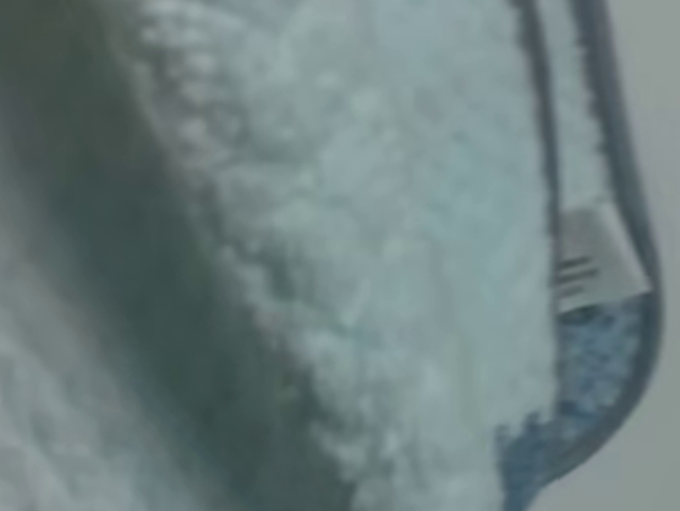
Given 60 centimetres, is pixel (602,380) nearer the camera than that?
yes
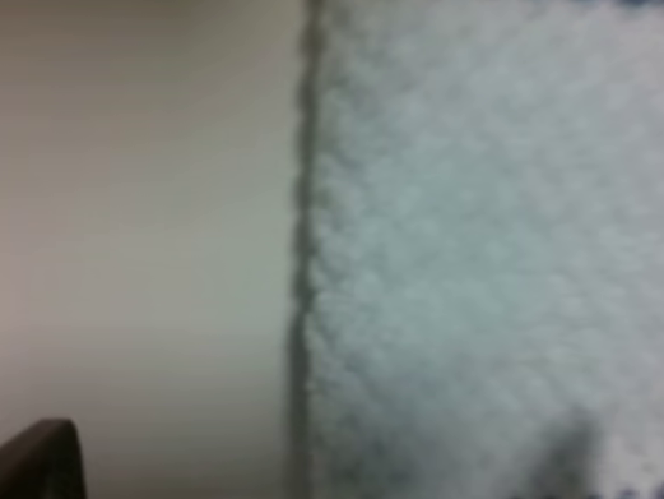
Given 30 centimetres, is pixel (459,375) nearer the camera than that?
yes
